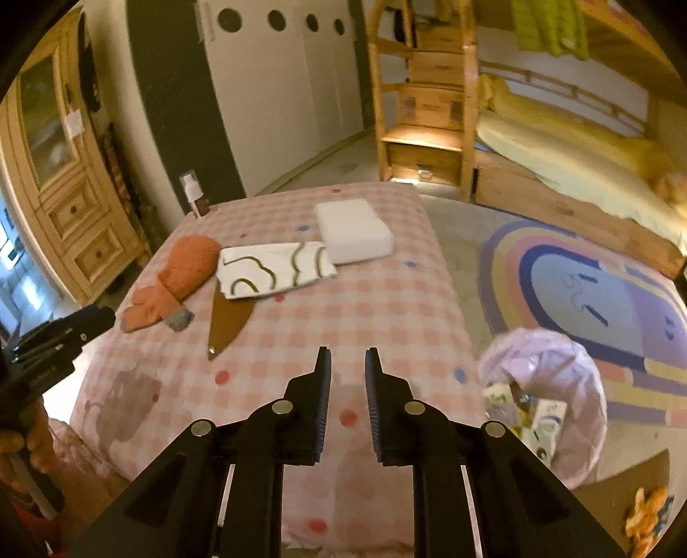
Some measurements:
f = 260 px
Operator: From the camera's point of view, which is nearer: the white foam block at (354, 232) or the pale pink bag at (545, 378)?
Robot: The white foam block.
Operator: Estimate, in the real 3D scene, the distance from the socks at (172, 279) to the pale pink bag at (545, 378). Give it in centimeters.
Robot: 60.5 cm.
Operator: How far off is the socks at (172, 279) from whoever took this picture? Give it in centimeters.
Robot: 26.6 cm.
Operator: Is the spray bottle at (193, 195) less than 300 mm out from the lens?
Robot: No.
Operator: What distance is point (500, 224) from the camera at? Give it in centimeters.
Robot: 101.8 cm.
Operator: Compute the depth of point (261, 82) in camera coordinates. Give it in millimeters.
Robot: 1057 mm.
